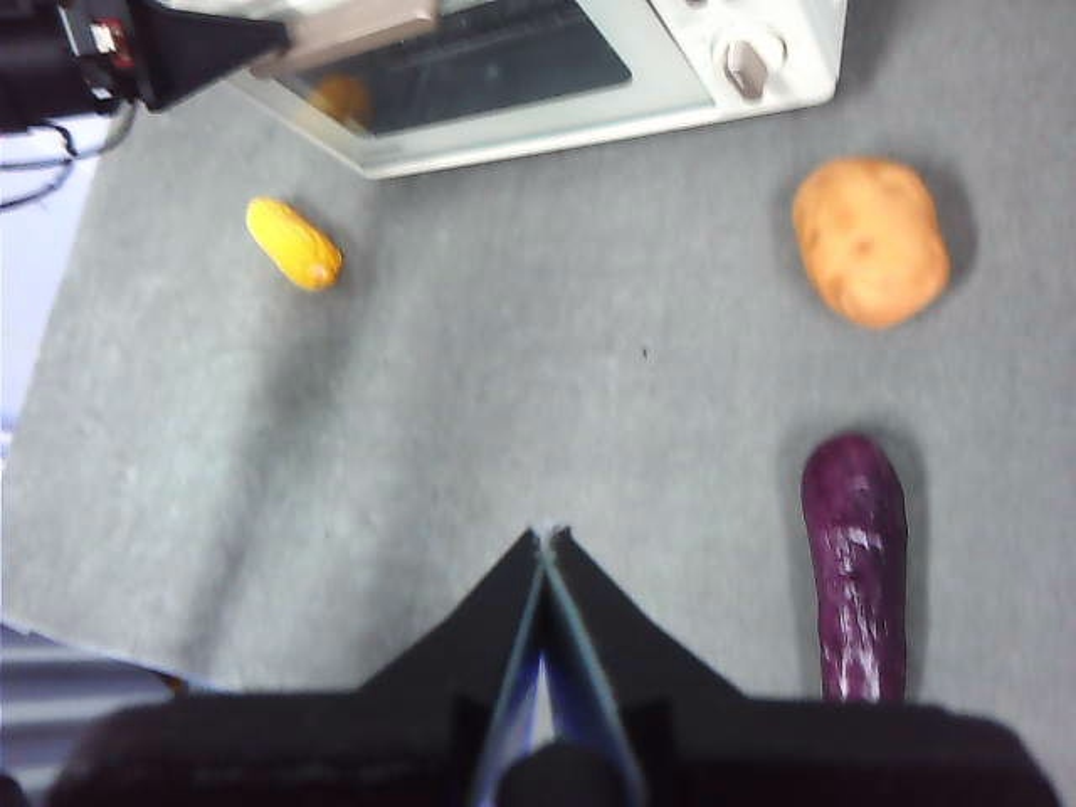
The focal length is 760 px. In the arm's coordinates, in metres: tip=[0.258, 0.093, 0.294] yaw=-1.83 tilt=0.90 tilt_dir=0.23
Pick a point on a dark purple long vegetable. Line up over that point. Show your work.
Dark purple long vegetable: pixel (853, 495)
Spot straight below the gripper: (833, 650)
Offset right in the picture ≈ 0.019 m
Offset up in the picture ≈ 0.064 m
Picture right, in the arm's axes = (cos(yaw), sin(yaw)) = (cos(-1.83), sin(-1.83)) = (-0.256, -0.967)
Picture up, in the arm's axes = (-sin(yaw), cos(yaw)) = (0.967, -0.256)
Move = offset right · picture right + offset up · picture up = 0.019 · (-0.256, -0.967) + 0.064 · (0.967, -0.256) = (0.057, -0.035) m
New position = tip + move = (0.258, 0.093) + (0.057, -0.035) = (0.315, 0.058) m
Length of the move = √(0.057² + (-0.035)²) = 0.067 m
Lined up already (within 0.02 m)? 0.067 ≥ 0.02, so no
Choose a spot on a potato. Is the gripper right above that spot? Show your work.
Potato: pixel (865, 217)
Spot straight below the gripper: (833, 650)
Offset right in the picture ≈ 0.045 m
Offset up in the picture ≈ 0.188 m
Picture right, in the arm's axes = (cos(yaw), sin(yaw)) = (cos(-1.83), sin(-1.83)) = (-0.256, -0.967)
Picture up, in the arm's axes = (-sin(yaw), cos(yaw)) = (0.967, -0.256)
Move = offset right · picture right + offset up · picture up = 0.045 · (-0.256, -0.967) + 0.188 · (0.967, -0.256) = (0.170, -0.092) m
New position = tip + move = (0.258, 0.093) + (0.170, -0.092) = (0.428, 0.001) m
Length of the move = √(0.170² + (-0.092)²) = 0.193 m
Lined up (within 0.02 m)? 0.193 ≥ 0.02, so no
